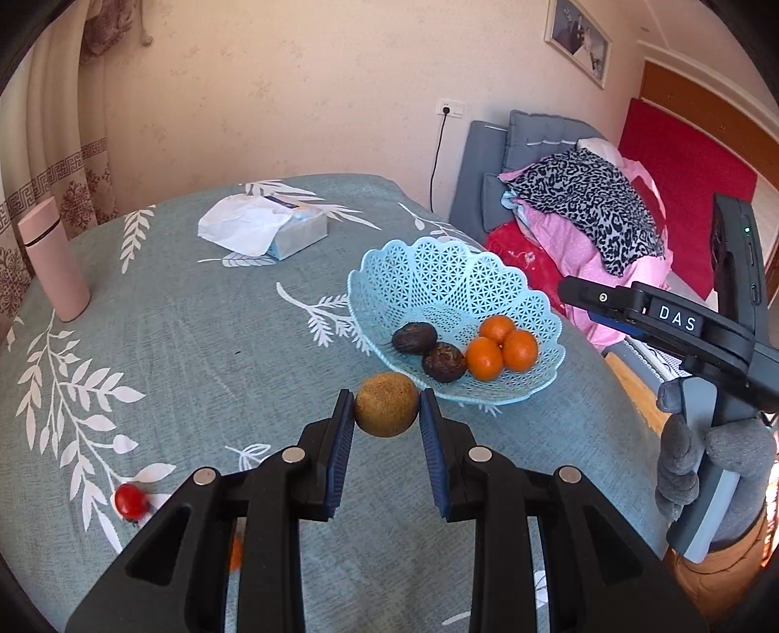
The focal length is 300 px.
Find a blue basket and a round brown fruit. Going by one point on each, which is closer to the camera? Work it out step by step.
Blue basket: pixel (441, 287), depth: about 35.2 cm
Round brown fruit: pixel (387, 403), depth: about 10.8 cm
Comparison: 10.8 < 35.2
Closer to the camera: round brown fruit
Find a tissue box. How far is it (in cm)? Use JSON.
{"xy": [286, 228], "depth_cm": 34.1}
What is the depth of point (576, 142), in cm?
143.1
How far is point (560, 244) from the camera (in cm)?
120.0
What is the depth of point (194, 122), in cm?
73.6
